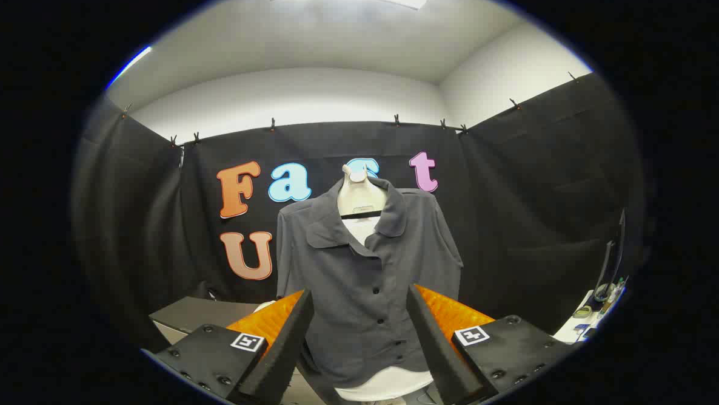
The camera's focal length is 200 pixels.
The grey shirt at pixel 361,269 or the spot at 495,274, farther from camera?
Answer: The spot at 495,274, by depth.
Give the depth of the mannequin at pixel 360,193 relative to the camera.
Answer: 49.1 centimeters or so.
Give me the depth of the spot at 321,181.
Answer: The spot at 321,181 sits about 114.9 centimeters away.
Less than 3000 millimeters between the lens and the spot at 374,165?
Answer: yes
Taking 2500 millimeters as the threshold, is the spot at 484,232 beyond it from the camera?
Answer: no
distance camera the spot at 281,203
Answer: I'd estimate 108.7 centimeters.
